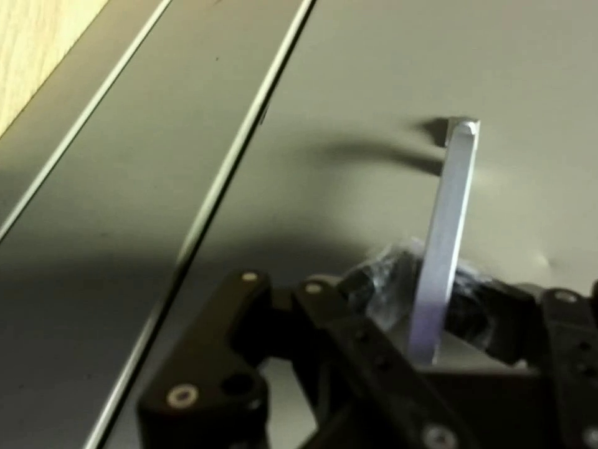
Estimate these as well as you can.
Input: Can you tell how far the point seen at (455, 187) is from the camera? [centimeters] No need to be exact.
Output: 15
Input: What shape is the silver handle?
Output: A long, straight bar
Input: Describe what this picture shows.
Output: A black robot gripper with clear plastic wrapped around its fingertips is at a silver bar handle on a grey metallic panel.
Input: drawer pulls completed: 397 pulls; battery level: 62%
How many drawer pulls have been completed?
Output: 397 drawer pulls have been completed.
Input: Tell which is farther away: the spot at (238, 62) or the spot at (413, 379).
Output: spot at (238, 62)
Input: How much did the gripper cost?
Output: The photo can't tell me what the gripper cost.
